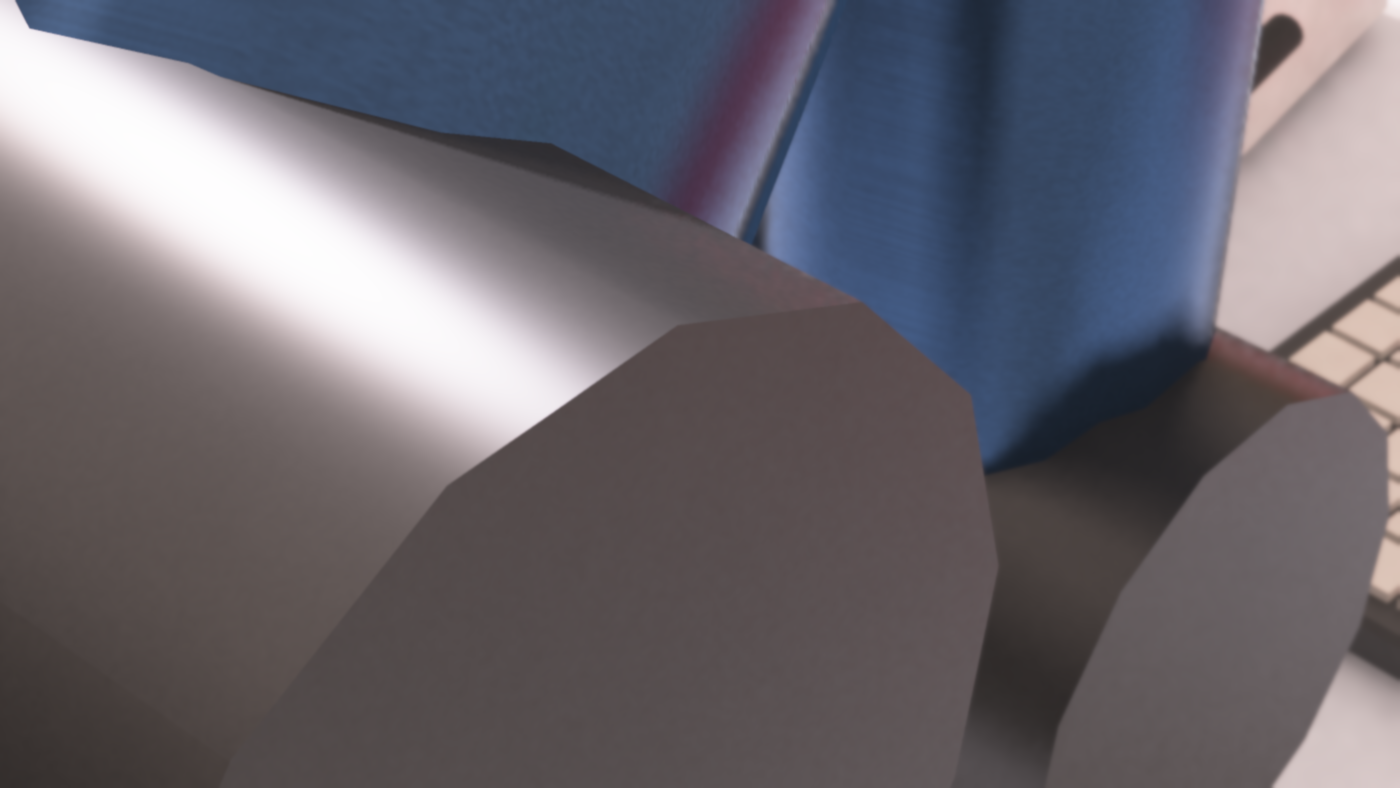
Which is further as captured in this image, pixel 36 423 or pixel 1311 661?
pixel 1311 661

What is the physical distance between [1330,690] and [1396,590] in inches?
1.17

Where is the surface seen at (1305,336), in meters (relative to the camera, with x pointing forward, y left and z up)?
(0.881, -0.163, 0.015)

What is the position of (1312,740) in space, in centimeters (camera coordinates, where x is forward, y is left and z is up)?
(78.3, -14.7, -8.3)

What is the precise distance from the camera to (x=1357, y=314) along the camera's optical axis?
2.896ft

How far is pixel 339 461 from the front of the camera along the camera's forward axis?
9.13 inches

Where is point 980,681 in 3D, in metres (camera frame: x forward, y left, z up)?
(0.535, -0.046, -0.047)

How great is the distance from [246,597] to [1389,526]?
2.043 feet

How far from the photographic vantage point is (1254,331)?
90.5 centimetres

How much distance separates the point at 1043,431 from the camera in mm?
536

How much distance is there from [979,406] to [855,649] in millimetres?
252

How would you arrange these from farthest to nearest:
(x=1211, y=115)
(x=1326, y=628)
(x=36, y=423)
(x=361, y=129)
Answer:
(x=1326, y=628) > (x=1211, y=115) > (x=361, y=129) > (x=36, y=423)

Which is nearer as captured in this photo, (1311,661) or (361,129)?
(361,129)

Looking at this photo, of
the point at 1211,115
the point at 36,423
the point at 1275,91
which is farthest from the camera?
the point at 1275,91

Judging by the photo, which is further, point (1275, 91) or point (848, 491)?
point (1275, 91)

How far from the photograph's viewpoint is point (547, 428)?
23.4cm

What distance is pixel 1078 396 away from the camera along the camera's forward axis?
0.535 metres

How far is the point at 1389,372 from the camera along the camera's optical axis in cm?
86.3

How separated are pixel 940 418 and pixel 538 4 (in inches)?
1.94

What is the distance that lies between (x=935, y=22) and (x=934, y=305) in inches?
2.00

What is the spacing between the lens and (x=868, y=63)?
0.505 meters

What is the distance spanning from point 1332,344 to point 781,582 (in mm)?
626

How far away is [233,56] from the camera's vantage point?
0.886ft
